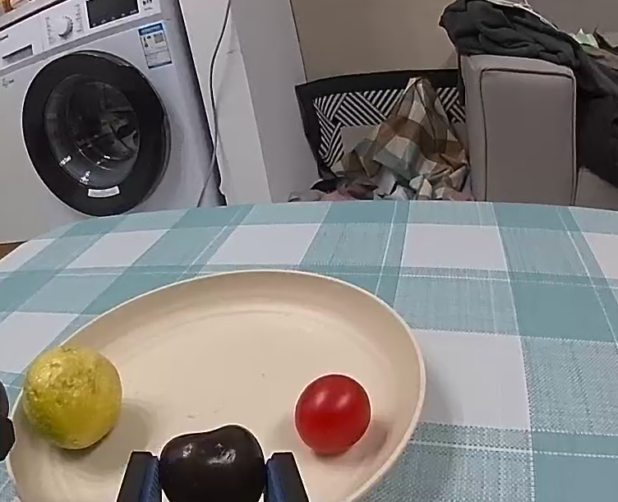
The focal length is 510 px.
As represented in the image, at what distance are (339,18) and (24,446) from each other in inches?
63.79

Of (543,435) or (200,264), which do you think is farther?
(200,264)

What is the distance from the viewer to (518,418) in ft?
0.687

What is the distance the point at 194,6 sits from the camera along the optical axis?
1101 mm

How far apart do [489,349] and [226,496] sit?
0.630ft

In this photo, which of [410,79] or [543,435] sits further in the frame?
[410,79]

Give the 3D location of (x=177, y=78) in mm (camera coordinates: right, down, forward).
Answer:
(-302, -434, 1161)

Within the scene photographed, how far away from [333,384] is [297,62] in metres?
1.528

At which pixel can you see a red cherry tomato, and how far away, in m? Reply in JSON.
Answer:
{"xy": [333, 414], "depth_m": 0.188}

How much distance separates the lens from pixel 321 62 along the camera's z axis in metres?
1.631

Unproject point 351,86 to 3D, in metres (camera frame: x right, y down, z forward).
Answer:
(0.152, -0.536, 1.584)

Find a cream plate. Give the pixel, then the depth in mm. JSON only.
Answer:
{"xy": [253, 322], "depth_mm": 291}

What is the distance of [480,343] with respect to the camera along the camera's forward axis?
0.263 m

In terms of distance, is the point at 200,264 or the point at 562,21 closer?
the point at 200,264

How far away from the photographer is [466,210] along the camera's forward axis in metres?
0.429

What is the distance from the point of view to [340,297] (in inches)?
10.94

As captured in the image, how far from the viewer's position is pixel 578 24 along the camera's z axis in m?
1.246

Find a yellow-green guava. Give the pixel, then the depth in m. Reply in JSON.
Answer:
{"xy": [74, 398], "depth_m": 0.192}

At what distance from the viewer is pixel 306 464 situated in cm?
19.5

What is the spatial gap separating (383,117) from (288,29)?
409 millimetres
